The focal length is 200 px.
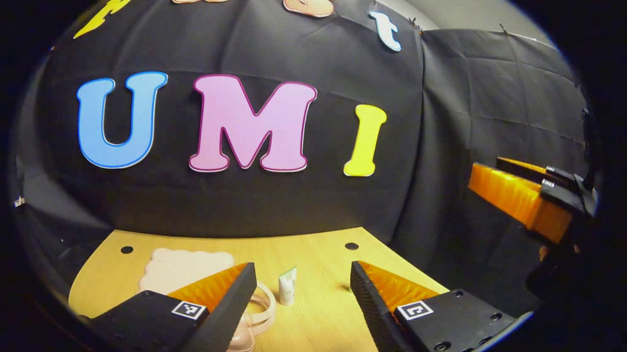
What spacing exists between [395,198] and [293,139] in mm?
571

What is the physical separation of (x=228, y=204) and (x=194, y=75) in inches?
17.93

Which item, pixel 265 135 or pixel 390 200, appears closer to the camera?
pixel 265 135

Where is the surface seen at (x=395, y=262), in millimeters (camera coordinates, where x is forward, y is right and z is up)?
(626, 307, -364)

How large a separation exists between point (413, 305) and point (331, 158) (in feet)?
1.989

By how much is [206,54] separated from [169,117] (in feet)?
0.746

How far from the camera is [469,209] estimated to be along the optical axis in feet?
2.162

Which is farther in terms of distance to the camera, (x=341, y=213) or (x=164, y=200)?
(x=341, y=213)

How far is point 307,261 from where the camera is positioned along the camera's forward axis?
60.3cm

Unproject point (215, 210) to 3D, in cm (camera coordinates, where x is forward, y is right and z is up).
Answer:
(56.7, -31.0, -12.5)

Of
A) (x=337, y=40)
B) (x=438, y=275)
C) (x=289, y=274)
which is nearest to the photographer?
(x=289, y=274)

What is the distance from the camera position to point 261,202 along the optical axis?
621mm

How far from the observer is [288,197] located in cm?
64.7

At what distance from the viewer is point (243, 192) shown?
23.09 inches

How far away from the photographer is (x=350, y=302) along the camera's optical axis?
42.4 cm

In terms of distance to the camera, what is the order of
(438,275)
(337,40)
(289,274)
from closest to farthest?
(289,274), (337,40), (438,275)

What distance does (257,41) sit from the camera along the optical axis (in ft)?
1.448

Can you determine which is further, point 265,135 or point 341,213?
point 341,213

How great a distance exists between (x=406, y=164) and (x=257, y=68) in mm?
738

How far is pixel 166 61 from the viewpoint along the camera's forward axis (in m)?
0.347

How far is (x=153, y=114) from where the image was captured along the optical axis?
1.249 feet

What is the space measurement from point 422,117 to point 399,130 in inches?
7.41

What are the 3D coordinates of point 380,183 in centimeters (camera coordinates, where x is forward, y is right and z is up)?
(79.1, 28.0, -3.6)
